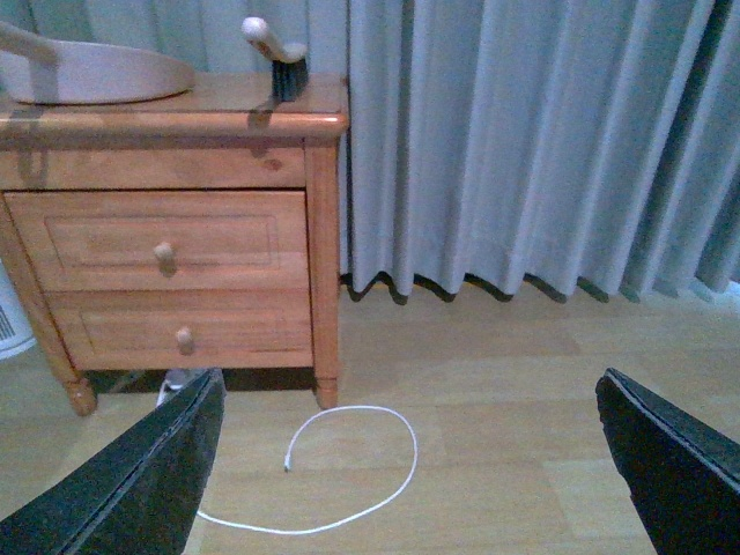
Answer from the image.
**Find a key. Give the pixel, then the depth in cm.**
The camera can't see the key from here.

